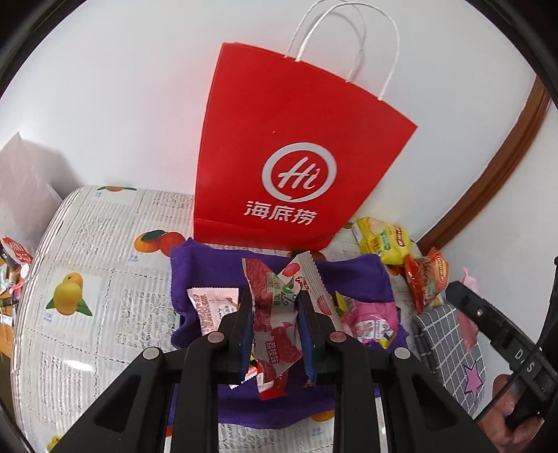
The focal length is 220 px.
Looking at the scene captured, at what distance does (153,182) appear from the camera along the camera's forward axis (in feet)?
1.096

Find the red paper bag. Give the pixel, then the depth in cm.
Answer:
(296, 174), 23.0 cm

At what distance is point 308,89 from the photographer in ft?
0.503

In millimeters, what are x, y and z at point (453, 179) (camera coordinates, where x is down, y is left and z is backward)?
(-166, -472, -403)

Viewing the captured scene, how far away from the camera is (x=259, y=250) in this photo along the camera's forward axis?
33.9 cm

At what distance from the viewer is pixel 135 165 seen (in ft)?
0.980

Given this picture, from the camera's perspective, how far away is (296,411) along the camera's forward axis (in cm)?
17.6

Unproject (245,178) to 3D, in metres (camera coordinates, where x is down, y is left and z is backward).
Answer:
(-0.071, 0.033, -0.229)

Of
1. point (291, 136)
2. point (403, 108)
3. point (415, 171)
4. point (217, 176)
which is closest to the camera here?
point (291, 136)

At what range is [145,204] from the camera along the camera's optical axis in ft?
1.048

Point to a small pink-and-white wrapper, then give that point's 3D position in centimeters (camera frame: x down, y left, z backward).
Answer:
(213, 307), at (7.0, 6.7, -21.6)

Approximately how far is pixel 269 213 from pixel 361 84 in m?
0.241

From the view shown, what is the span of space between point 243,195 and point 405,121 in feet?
0.697

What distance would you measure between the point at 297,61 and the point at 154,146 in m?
0.261

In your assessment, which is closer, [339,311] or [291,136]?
[291,136]

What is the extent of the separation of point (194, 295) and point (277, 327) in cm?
14.1

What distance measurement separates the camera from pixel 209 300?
8.72 inches

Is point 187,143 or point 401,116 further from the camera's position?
point 187,143

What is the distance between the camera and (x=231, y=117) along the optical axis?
0.170m

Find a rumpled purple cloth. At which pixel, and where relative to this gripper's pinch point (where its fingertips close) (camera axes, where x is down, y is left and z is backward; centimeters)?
(216,268), offset (0.0, 7.6, -13.9)

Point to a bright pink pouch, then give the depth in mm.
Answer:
(373, 317), 259 mm

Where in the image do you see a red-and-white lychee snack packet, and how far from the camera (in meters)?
(279, 314), 0.117 meters
